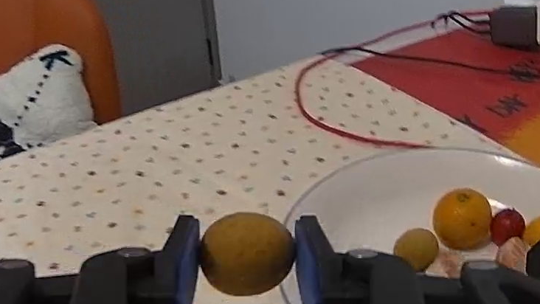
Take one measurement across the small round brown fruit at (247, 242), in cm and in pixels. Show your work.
Real span ≈ 2.2 cm
Endpoints: (247, 212), (247, 295)
Span in the image = 295 − 212 = 83 px
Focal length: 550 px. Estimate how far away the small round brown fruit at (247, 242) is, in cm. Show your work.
Distance = focal length × real span / span in the image = 550 × 2.2 / 83 = 14.6 cm
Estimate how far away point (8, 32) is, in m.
0.868
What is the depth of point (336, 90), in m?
0.568
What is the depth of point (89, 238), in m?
0.384
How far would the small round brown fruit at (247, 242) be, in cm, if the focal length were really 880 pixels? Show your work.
Distance = focal length × real span / span in the image = 880 × 2.2 / 83 = 23.3 cm
